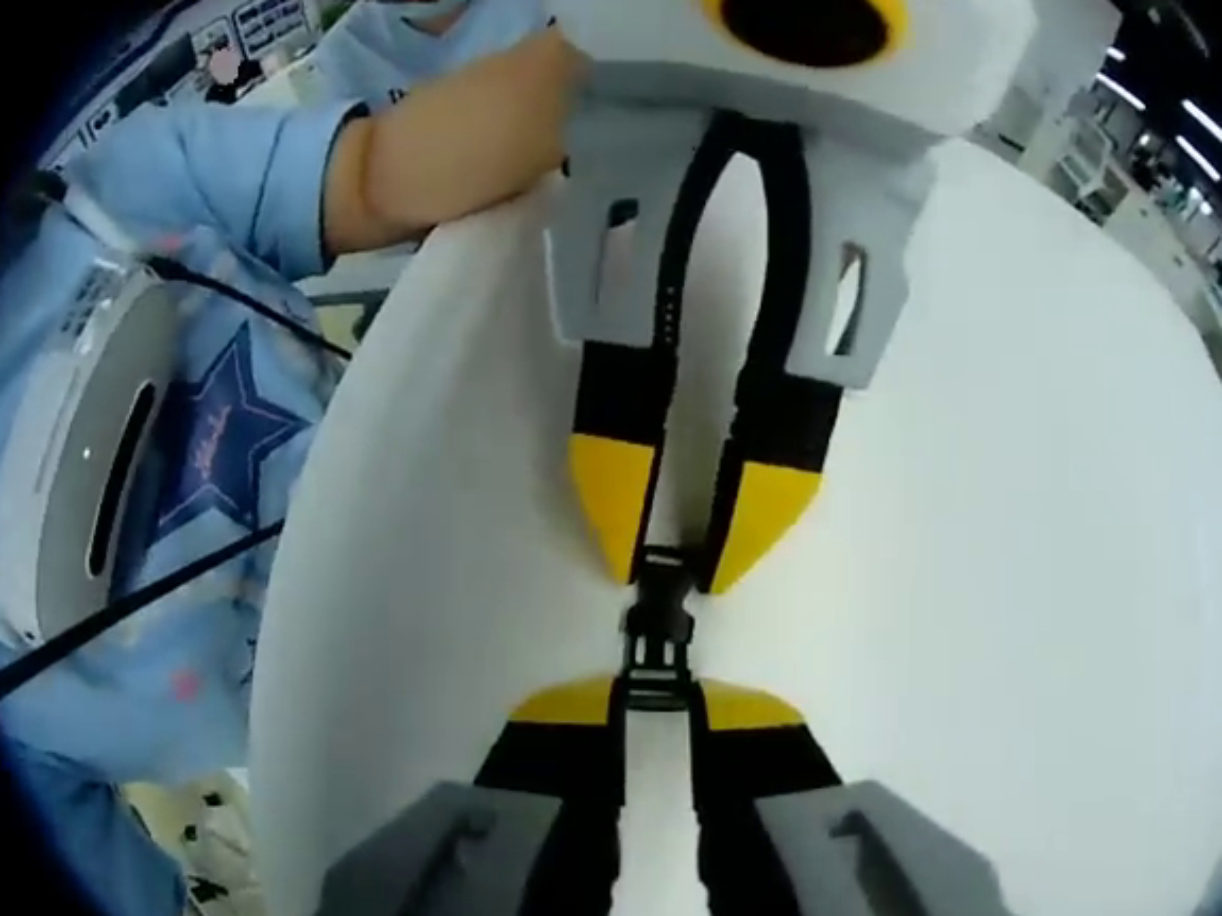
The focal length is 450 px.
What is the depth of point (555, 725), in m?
0.077
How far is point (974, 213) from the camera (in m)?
0.238
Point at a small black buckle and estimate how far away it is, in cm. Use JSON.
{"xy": [657, 628], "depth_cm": 12.1}
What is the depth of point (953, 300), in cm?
19.2
